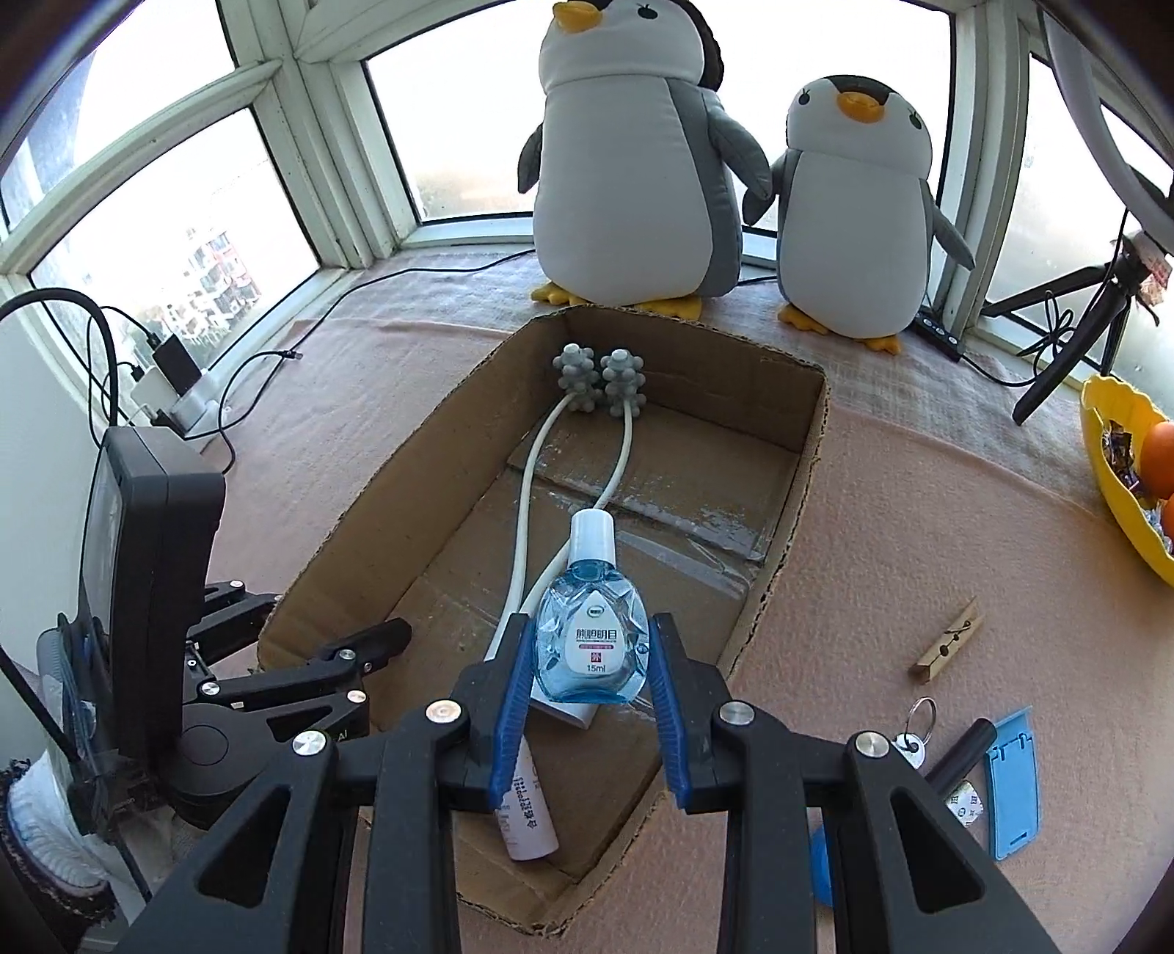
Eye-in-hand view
Does the blue eye-drop bottle have a width below 2 inches? Reply YES or NO.

YES.

If the robot picked up the blue eye-drop bottle, which horizontal direction would it need to carry it to reach the wooden clothespin?

right

When the blue eye-drop bottle is the comparison point, does the brown cardboard box near (706,505) sit farther from the camera or closer to it?

farther

As the camera sees it, how much left or right, up or down, and forward or back does the brown cardboard box near (706,505) need to travel to get to the wooden clothespin near (963,627)? Answer in inches. A rough figure will do. Use signs: + is right and down and forward.

[5, 2, -3]

From the camera's view, to reach the wooden clothespin, which way must the white cap near (593,528) travel horizontally?

right

